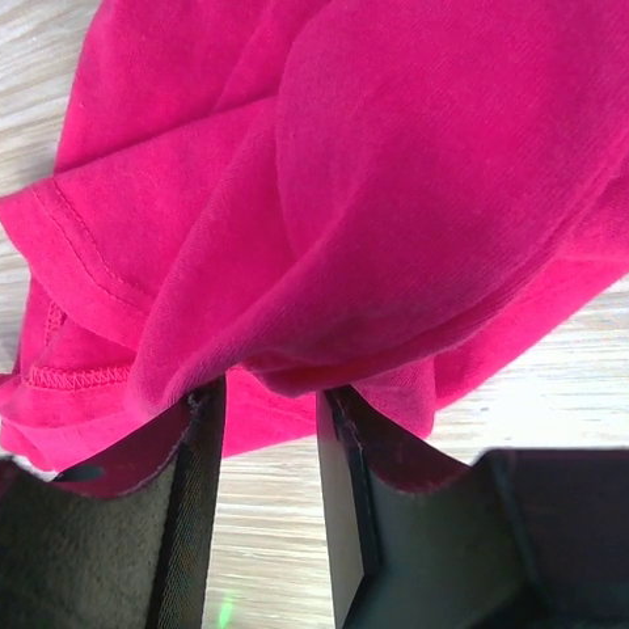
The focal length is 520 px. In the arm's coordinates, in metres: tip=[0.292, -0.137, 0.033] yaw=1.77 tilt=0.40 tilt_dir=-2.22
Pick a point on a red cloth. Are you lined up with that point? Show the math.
Red cloth: at (305, 195)
Going straight down, the gripper lands at: (294, 334)
Gap right in the image ≈ 0.013 m
Gap up in the image ≈ 0.066 m
Image right, in the arm's axes = (cos(yaw), sin(yaw)) = (cos(1.77), sin(1.77)) = (-0.198, 0.980)
Image up, in the arm's axes = (-sin(yaw), cos(yaw)) = (-0.980, -0.198)
Move = gap right * image right + gap up * image up = 0.013 * (-0.198, 0.980) + 0.066 * (-0.980, -0.198) = (-0.067, 0.000) m
Target = tip + move = (0.292, -0.137) + (-0.067, 0.000) = (0.225, -0.137) m
Distance to move = sqrt((-0.067)^2 + 0.000^2) = 0.067 m
Lined up (within 0.02 m)? 0.067 >= 0.02, so no
